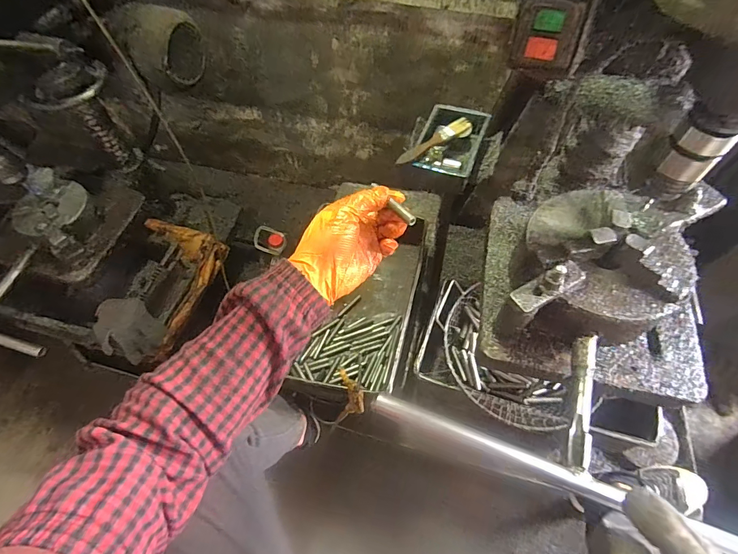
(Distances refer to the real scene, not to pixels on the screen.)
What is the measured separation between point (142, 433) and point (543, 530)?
1.31m

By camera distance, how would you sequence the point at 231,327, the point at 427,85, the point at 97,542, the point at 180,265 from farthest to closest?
the point at 427,85, the point at 180,265, the point at 231,327, the point at 97,542

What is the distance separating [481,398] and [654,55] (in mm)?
591

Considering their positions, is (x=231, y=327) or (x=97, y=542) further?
(x=231, y=327)

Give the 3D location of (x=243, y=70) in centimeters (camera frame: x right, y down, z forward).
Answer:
(-48.6, -79.5, 147.9)

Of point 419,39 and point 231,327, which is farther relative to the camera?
point 419,39

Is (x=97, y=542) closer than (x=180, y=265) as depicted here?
Yes

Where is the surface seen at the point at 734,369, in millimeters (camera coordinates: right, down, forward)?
(1395, 353, 1463)

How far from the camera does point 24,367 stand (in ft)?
5.22

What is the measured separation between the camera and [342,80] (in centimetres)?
142.3

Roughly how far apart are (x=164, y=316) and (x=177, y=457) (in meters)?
0.84

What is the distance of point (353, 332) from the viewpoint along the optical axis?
90.6 centimetres

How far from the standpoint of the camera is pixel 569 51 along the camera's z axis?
1.038ft

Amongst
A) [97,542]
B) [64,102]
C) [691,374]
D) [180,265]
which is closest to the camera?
[97,542]

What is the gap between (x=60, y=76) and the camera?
818 millimetres

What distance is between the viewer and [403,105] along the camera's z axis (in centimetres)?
142.2

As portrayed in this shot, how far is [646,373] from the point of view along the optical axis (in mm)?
473

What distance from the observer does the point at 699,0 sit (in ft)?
0.67

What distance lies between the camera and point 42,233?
83.1cm

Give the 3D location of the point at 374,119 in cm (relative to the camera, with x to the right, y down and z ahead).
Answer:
(2.4, -62.7, 153.2)

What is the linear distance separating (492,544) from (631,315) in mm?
1102

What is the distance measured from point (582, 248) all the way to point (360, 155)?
1395 millimetres

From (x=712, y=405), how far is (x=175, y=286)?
76.47 inches
